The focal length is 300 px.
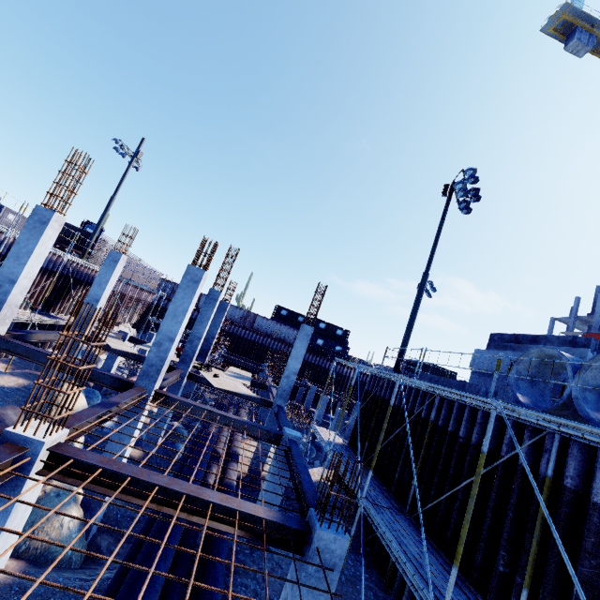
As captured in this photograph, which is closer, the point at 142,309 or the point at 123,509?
the point at 123,509

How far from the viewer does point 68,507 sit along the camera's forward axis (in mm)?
8359

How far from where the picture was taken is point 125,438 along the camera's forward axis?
9.09 m

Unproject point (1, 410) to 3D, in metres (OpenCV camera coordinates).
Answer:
(-8.76, 3.23, 8.80)

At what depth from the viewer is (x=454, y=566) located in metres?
5.45

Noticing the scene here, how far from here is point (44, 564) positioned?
7.53m

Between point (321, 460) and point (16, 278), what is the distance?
18.5m

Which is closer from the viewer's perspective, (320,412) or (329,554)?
(329,554)

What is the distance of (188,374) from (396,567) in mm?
10903

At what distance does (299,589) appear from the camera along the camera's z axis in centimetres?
385

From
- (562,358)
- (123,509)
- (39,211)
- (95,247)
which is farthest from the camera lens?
(95,247)

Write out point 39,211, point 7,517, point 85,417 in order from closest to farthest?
point 7,517
point 85,417
point 39,211

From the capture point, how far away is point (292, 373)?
15.0 meters

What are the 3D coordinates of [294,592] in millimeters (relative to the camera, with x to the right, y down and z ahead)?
(-82, 4666, 4793)

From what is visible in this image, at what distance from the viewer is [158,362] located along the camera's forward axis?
9.48 metres

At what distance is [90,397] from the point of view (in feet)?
51.0

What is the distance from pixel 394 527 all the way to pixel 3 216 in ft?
132

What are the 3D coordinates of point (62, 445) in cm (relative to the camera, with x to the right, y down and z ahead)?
(-381, 234, 481)

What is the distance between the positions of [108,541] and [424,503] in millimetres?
9810

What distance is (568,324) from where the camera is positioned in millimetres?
60688

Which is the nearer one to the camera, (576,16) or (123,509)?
(123,509)

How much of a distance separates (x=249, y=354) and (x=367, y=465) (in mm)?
27503

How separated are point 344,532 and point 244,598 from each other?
2.13m
